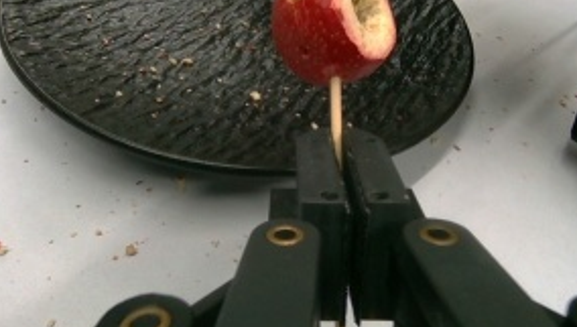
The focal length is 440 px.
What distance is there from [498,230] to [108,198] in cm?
14.1

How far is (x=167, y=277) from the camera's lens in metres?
0.14

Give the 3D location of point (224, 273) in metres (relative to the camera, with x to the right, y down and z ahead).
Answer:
(-0.020, 0.034, 0.140)

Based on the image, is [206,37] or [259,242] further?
[206,37]

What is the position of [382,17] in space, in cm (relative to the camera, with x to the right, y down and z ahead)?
(2.0, -3.1, 9.3)

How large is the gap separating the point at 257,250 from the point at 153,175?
0.328ft

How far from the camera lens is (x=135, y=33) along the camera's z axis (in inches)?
7.45

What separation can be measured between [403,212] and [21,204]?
127 millimetres

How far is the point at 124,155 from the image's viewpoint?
16.2 cm

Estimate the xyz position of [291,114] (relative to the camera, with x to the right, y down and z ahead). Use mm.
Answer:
(1, -19, 170)

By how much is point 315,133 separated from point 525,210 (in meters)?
0.11

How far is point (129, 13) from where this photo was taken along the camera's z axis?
0.20 meters

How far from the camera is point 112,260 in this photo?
0.14m

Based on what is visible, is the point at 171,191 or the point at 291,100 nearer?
the point at 171,191

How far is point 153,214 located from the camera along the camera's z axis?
5.87 inches

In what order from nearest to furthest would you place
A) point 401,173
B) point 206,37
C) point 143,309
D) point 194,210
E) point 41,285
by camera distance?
point 143,309 → point 41,285 → point 194,210 → point 401,173 → point 206,37

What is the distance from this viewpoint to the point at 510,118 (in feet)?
0.68

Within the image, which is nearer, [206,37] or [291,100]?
[291,100]

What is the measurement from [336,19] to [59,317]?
11.0cm

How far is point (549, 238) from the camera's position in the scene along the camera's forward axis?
6.58 inches

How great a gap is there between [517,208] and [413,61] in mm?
76

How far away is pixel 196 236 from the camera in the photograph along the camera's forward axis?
146mm

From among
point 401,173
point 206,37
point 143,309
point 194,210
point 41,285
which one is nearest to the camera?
point 143,309
